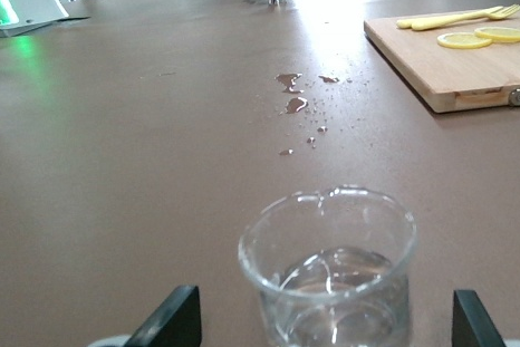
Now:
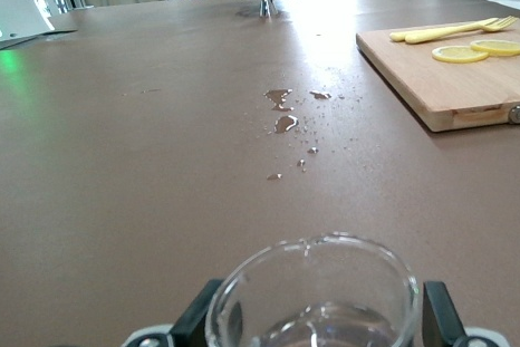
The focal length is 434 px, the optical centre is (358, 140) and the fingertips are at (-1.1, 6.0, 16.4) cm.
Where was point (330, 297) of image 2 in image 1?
[341, 243]
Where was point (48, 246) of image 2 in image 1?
[69, 216]
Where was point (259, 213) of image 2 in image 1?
[272, 184]
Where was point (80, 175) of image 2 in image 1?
[100, 151]
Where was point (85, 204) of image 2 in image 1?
[106, 177]
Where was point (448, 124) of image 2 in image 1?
[450, 105]
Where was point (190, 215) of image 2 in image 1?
[208, 186]
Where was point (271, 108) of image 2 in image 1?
[282, 91]
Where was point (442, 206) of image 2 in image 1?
[443, 179]
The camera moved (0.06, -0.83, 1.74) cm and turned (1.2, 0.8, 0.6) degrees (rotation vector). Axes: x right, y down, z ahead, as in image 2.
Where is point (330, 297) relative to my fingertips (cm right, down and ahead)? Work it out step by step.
In image 1: (341, 243)
Lens distortion: small
With the camera's turn undone = (341, 243) rotated by (-1.2, -0.8, -0.6) degrees = (336, 253)
Disparity in y = 253 − 297 = -44 px
Pixels from centre = 253 − 140 = 113 px
Depth = (focal length × move down − pixels from centre × move ahead) / disparity = (434 × (-0.83) − 113 × 1.74) / (-44) = (-360.22 − 196.62) / (-44) = -556.84 / (-44) = 12.7 cm
Right of the camera = (x − centre x) × depth / focal length = (330 − 358) × 12.7 / 434 = -0.8 cm
Down from the camera = (y − centre y) × depth / focal length = (297 − 140) × 12.7 / 434 = 4.6 cm
Offset = (right, down, depth) − fingertips = (-0.8, 4.6, 12.7) − (-1.1, 6.0, 16.4) = (0.3, -1.4, -3.7) cm
Between the fingers? maybe
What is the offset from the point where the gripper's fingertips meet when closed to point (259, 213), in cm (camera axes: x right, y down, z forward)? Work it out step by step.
In image 1: (272, 184)
Lens distortion: small
With the camera's turn undone = (272, 184) rotated by (-1.2, -0.8, -0.6) degrees = (266, 194)
Disparity in y = 194 − 213 = -19 px
Pixels from centre = 194 − 140 = 54 px
Depth = (focal length × move down − pixels from centre × move ahead) / disparity = (434 × (-0.83) − 54 × 1.74) / (-19) = (-360.22 − 93.96) / (-19) = -454.18 / (-19) = 23.9 cm
Right of the camera = (x − centre x) × depth / focal length = (259 − 358) × 23.9 / 434 = -5.5 cm
Down from the camera = (y − centre y) × depth / focal length = (213 − 140) × 23.9 / 434 = 4.0 cm
Offset = (right, down, depth) − fingertips = (-5.5, 4.0, 23.9) − (-1.1, 6.0, 16.4) = (-4.4, -2.0, 7.5) cm
Between the fingers? no
